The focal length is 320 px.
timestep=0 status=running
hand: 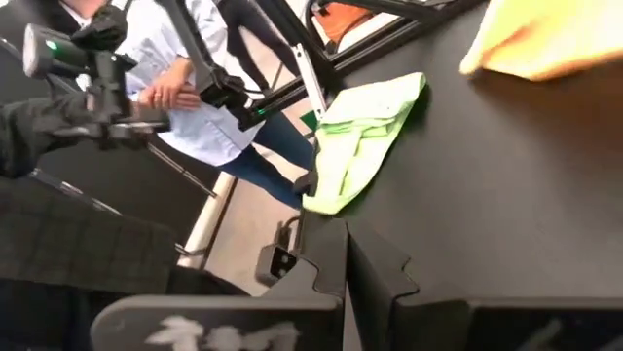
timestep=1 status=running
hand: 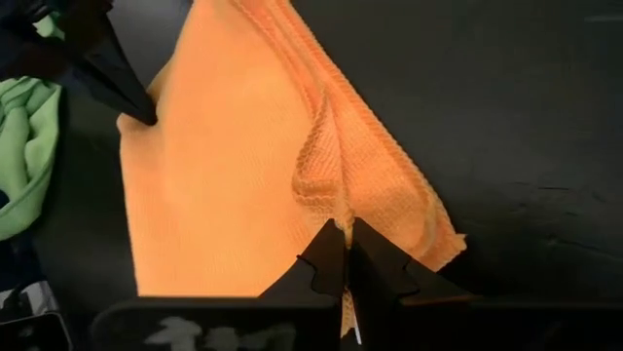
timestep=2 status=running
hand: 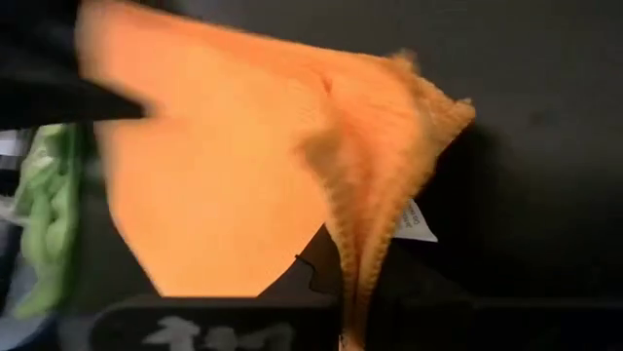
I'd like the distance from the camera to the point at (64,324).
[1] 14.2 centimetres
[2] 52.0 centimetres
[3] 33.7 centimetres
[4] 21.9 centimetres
3
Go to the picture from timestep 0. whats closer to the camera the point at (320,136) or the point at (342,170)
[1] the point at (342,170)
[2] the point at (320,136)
1
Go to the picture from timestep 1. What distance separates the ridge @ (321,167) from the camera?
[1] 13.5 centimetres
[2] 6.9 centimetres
1
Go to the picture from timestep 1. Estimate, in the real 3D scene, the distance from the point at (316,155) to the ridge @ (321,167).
0.6 centimetres
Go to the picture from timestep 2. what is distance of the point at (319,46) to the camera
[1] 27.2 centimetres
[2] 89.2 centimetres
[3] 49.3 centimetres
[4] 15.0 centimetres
4
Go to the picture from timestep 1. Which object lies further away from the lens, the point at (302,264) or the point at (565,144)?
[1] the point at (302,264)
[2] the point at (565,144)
2
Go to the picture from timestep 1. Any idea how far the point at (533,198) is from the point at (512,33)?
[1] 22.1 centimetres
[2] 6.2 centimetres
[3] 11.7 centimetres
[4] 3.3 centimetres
2
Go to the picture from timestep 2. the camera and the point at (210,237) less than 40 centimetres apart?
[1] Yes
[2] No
1
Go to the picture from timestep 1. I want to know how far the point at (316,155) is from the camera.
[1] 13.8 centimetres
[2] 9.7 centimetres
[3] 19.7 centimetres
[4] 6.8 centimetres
1
